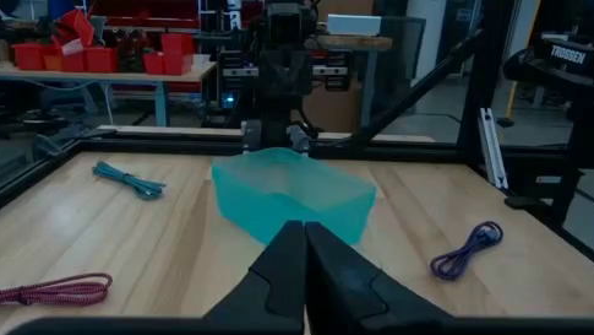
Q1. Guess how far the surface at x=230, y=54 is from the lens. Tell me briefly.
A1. 21.3 in or so.

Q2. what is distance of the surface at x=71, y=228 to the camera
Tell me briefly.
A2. It's roughly 18.2 in from the lens.

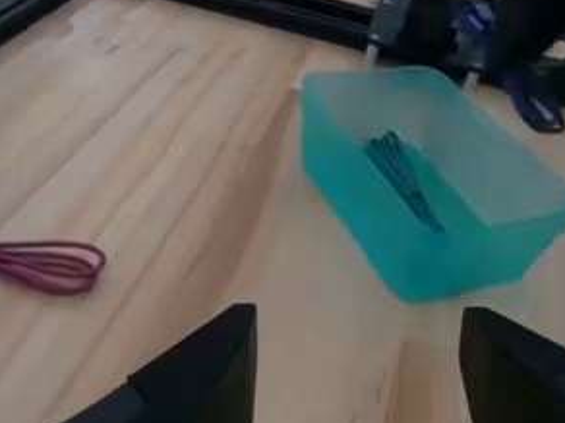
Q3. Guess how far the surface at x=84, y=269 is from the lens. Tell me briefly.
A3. 14.7 in or so.

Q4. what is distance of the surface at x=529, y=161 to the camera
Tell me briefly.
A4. It's roughly 16.8 in from the lens.

